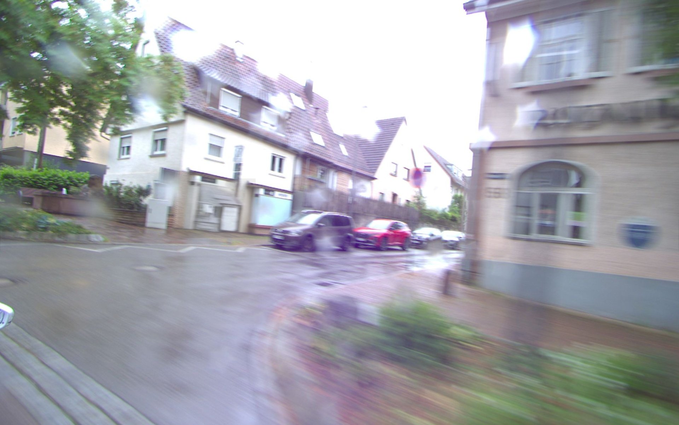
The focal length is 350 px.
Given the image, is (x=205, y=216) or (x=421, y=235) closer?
(x=205, y=216)

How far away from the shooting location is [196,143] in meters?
16.9

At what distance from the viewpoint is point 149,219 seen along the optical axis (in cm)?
1527

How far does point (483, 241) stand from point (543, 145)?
6.28 metres

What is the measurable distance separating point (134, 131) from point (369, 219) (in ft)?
48.6

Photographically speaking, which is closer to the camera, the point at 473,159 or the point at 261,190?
the point at 473,159

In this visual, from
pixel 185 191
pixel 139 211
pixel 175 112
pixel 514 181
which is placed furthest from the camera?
pixel 185 191

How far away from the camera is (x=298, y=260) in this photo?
1110 cm

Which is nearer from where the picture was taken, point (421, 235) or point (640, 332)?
point (640, 332)

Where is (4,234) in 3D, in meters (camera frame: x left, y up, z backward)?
(8.48, -0.31, -8.79)

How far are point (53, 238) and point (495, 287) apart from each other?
11.3 metres

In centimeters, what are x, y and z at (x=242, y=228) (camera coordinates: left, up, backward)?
(558, -34, -1979)

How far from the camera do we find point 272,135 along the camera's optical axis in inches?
825

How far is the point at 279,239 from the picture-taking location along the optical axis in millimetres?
13823

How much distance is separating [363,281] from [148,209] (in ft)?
36.9

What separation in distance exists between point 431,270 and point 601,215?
5146mm

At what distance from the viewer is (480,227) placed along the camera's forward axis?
336 inches

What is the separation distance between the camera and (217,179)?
56.9ft

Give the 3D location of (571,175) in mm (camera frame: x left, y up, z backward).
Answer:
(-5201, 1010, -7868)

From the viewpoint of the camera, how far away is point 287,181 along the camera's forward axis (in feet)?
71.4

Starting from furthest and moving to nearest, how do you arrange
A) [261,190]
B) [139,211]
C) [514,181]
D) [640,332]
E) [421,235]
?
1. [421,235]
2. [261,190]
3. [139,211]
4. [514,181]
5. [640,332]

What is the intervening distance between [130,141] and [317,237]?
13.6 meters

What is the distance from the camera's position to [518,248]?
8.04 m
